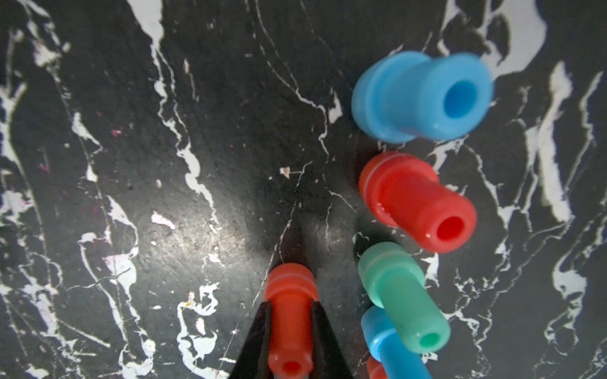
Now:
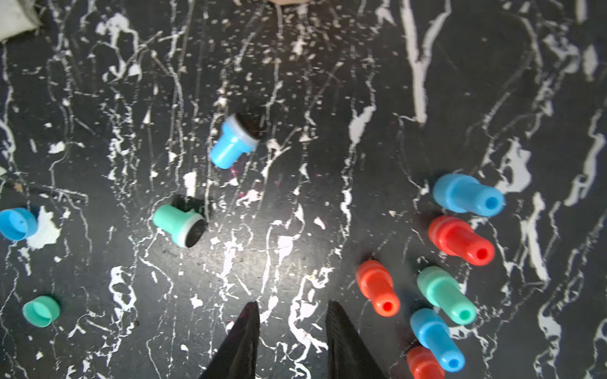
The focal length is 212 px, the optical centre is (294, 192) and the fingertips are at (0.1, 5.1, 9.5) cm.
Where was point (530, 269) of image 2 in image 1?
[542, 209]
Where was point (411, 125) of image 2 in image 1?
out of view
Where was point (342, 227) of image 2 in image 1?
[205, 218]
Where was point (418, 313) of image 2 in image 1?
[369, 313]
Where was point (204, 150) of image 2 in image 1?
out of view
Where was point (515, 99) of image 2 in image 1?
out of view
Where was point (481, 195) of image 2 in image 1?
[432, 86]
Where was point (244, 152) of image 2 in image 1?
out of view
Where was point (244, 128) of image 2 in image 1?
out of view
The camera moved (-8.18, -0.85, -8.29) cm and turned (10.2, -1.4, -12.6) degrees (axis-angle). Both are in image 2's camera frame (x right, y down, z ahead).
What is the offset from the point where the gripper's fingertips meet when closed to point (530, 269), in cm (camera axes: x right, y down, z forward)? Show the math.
Match in image 1: (542, 209)
Lens distortion: small, but non-square pixels can throw off triangulation
Depth ≈ 17.9 cm
Right of the camera ≈ 20.0 cm
Down from the camera ≈ 6.1 cm
Offset = (right, down, depth) - fingertips = (20.0, 6.1, 17.9) - (0.1, 5.1, 9.5) = (19.9, 1.0, 8.4) cm
If I closed now, would that point be between the fingertips? no
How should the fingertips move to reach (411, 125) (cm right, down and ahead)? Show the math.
Match in image 1: out of view, so can't triangulate
Depth ≈ 16.1 cm
Right of the camera ≈ 8.9 cm
Down from the camera ≈ -4.7 cm
Offset = (right, down, depth) - fingertips = (8.9, -4.7, 16.1) - (0.1, 5.1, 9.5) = (8.8, -9.8, 6.6) cm
If I closed now, would that point be between the fingertips? no
